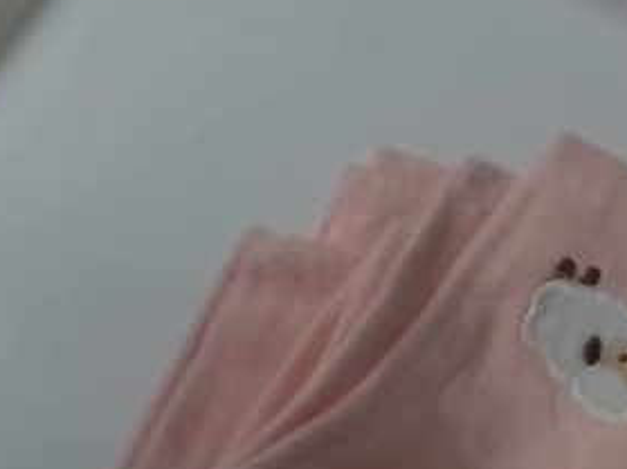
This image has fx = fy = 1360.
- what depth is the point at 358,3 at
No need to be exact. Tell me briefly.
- Estimated at 17 inches.
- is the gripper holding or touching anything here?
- no gripper is visible in the photo, so i can't see it holding or touching anything.
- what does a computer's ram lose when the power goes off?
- the data stored in it
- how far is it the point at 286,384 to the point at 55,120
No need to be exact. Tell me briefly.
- Around 5 inches, point to point.
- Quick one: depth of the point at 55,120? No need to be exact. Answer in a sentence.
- I'd say 17 inches.
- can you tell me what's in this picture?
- it's a slightly blurry close-up of pink folded or bunched-up fabric with a white animal-like patch on it, lying against a plain pale grey-white surface.
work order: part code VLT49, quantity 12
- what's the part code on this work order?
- VLT49
